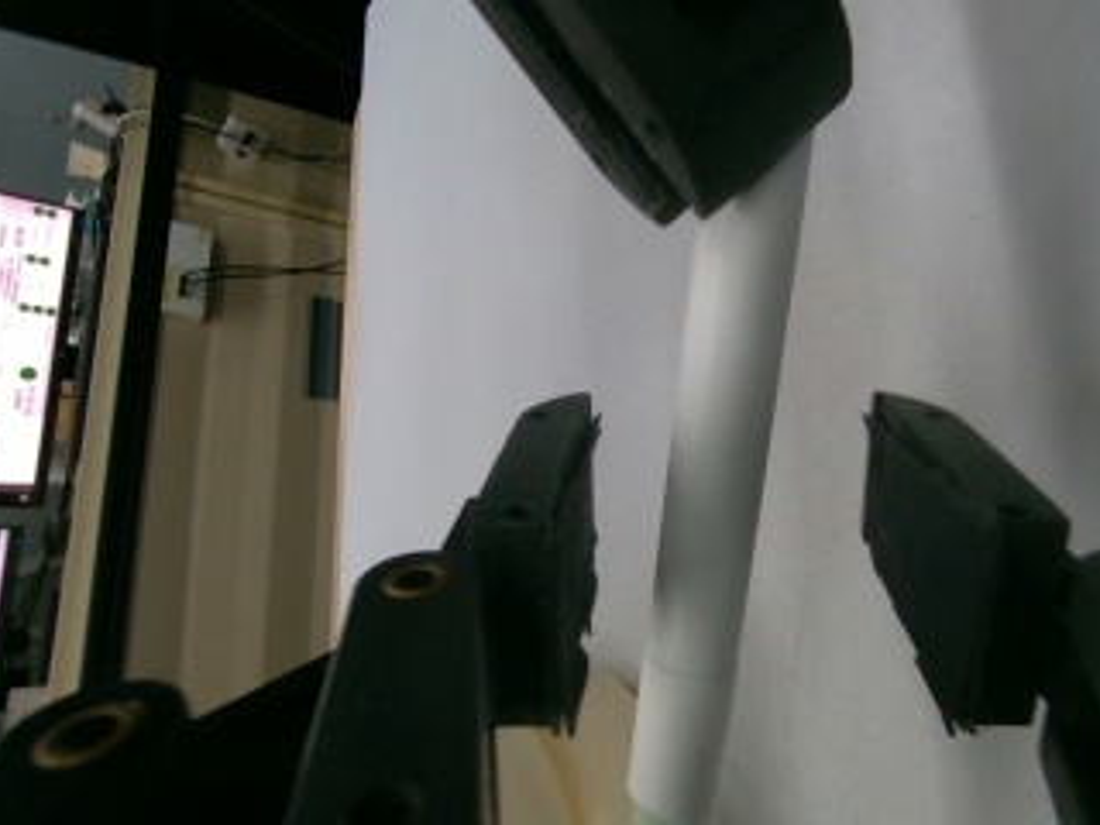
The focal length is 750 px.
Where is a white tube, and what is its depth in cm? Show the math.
Location: (747, 249)
Edge pixels: (667, 471), (762, 485)
Size in pixels = √((762 - 667)² + (485 - 471)²) = 96 px
True size ≈ 1.2 cm
Distance = focal length × true size / size in pixels = 750 × 1.2 / 96 = 9.4 cm
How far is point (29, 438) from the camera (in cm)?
156.5
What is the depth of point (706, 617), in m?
0.09
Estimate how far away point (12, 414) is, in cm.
155.1
